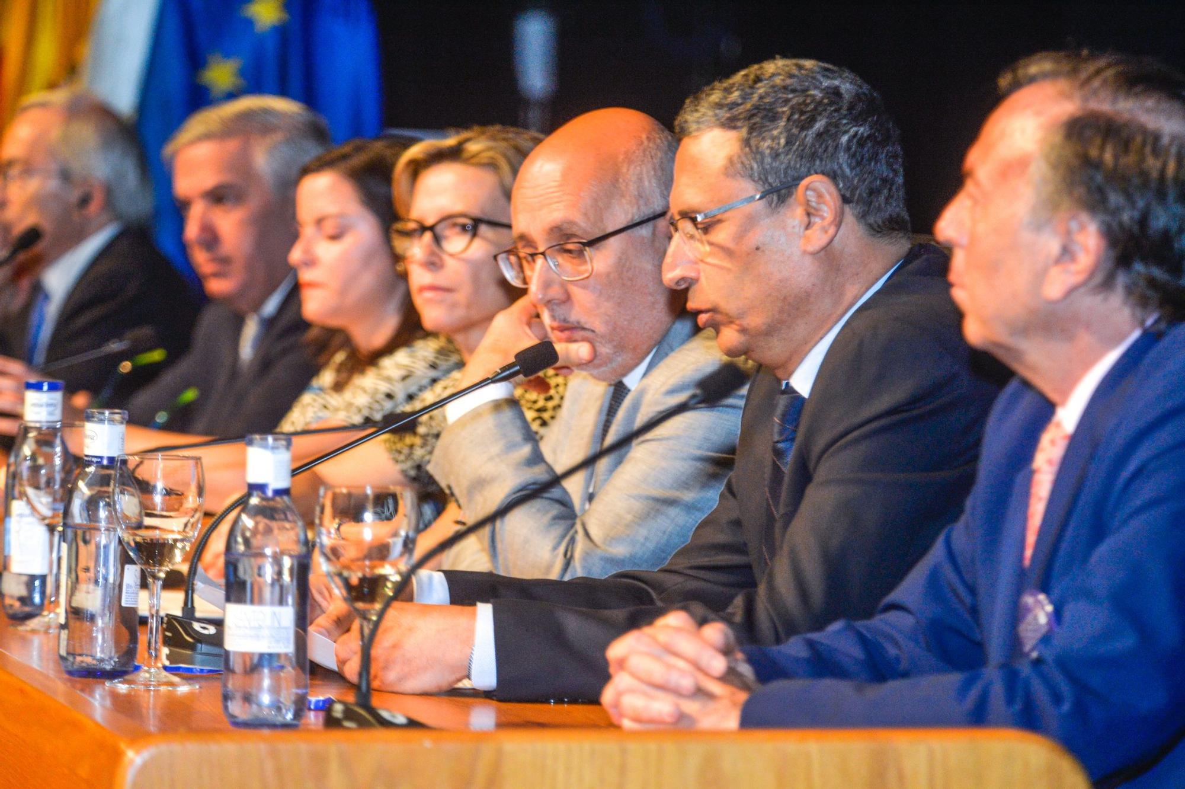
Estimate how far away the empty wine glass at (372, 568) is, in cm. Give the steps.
Edges: (363, 486), (363, 634)
True size ≈ 10.8 cm
Size in the image = 634 − 486 = 148 px
Focal length ≈ 4230 px
Depth = focal length × true size ÷ size in the image = 4230 × 10.8 ÷ 148 = 308.7 cm
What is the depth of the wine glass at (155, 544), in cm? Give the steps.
Edges: (160, 453), (155, 688)
True size ≈ 18.1 cm
Size in the image = √((160 − 155)² + (688 − 453)²) = 235 px
Depth = focal length × true size ÷ size in the image = 4230 × 18.1 ÷ 235 = 325.8 cm
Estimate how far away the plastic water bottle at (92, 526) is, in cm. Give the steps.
Edges: (103, 409), (98, 677)
True size ≈ 20.8 cm
Size in the image = √((103 − 98)² + (677 − 409)²) = 268 px
Depth = focal length × true size ÷ size in the image = 4230 × 20.8 ÷ 268 = 328.3 cm
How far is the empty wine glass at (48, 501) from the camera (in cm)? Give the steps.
Edges: (48, 423), (30, 630)
True size ≈ 17.4 cm
Size in the image = √((48 − 30)² + (630 − 423)²) = 208 px
Depth = focal length × true size ÷ size in the image = 4230 × 17.4 ÷ 208 = 353.9 cm
